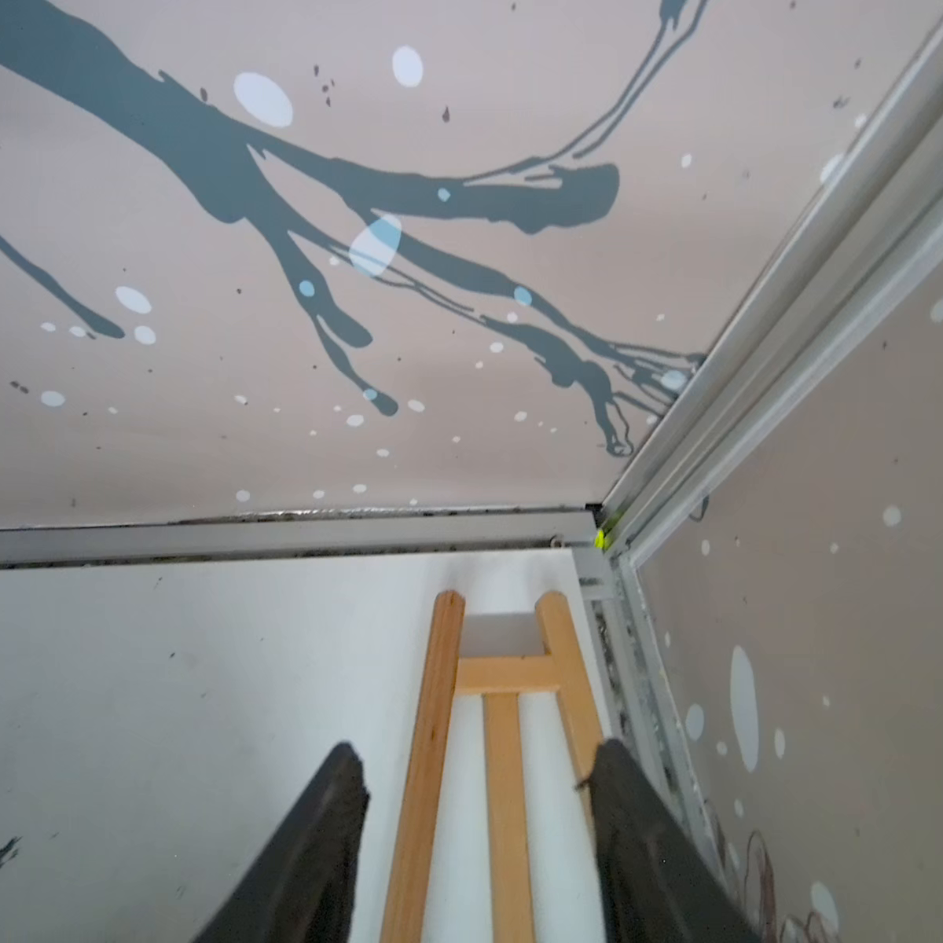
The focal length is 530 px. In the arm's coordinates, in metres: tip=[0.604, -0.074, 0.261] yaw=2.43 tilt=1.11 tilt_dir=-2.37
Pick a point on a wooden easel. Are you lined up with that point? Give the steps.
Wooden easel: at (500, 679)
Where the gripper would land if lowered vertically: (403, 843)
Offset right in the image ≈ 0.050 m
Offset up in the image ≈ 0.076 m
Image right, in the arm's axes = (cos(yaw), sin(yaw)) = (cos(2.43), sin(2.43)) = (-0.757, 0.653)
Image up, in the arm's axes = (-sin(yaw), cos(yaw)) = (-0.653, -0.757)
Move = offset right × image right + offset up × image up = 0.050 × (-0.757, 0.653) + 0.076 × (-0.653, -0.757) = (-0.087, -0.025) m
Goal = tip + move = (0.604, -0.074) + (-0.087, -0.025) = (0.517, -0.099) m
Distance to move = √((-0.087)² + (-0.025)²) = 0.091 m
Lined up (within 0.02 m)? 0.091 ≥ 0.02, so no
